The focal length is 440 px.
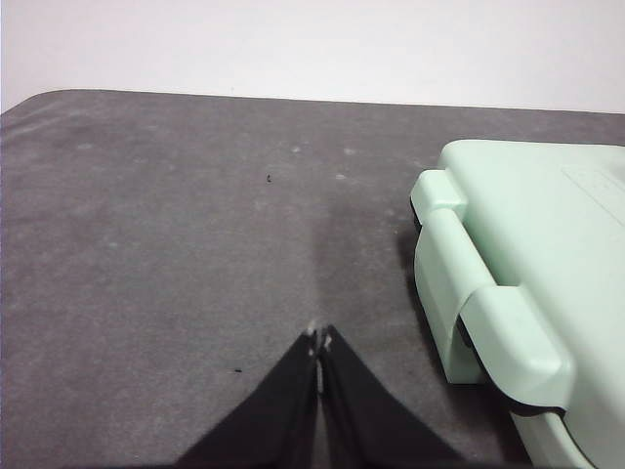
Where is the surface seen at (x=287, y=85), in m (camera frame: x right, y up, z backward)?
(-0.049, 0.228, -0.677)

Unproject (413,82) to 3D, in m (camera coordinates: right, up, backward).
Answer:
(0.144, 0.235, -0.686)

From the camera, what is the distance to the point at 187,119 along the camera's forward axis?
0.585m

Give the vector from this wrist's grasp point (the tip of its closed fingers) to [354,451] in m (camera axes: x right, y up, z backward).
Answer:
(0.005, -0.006, 0.050)

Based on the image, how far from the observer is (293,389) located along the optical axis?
87 mm

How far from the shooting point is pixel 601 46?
0.669 meters

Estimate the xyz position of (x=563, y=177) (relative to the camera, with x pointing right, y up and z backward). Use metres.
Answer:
(0.158, 0.037, -0.289)

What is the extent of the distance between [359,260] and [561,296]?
6.75 inches

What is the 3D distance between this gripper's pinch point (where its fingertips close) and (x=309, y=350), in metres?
0.020

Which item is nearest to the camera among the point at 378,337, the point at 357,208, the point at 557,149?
the point at 378,337

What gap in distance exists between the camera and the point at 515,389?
0.178 meters

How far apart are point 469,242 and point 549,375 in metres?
0.090

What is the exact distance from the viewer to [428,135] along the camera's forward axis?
0.586 meters

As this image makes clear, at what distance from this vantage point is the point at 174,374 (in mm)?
247

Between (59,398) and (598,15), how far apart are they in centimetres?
79.0

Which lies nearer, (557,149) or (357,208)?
(557,149)

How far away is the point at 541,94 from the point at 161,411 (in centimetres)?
71.6

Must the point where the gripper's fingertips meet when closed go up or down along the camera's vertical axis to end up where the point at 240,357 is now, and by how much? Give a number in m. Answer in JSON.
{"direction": "down", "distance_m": 0.042}

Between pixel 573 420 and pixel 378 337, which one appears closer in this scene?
pixel 573 420

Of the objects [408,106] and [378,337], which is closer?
[378,337]

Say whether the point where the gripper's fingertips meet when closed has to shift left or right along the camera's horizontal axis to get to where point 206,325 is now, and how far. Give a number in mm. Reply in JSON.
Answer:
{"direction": "left", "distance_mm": 72}

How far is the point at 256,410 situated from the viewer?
8.0cm

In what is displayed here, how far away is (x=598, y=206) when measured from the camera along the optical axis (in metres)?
0.256

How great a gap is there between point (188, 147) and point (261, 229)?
0.193 m

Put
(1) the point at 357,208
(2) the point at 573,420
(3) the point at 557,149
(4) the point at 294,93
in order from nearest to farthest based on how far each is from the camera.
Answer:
(2) the point at 573,420
(3) the point at 557,149
(1) the point at 357,208
(4) the point at 294,93

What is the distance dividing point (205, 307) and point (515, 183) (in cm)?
21.4

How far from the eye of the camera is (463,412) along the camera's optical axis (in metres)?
0.238
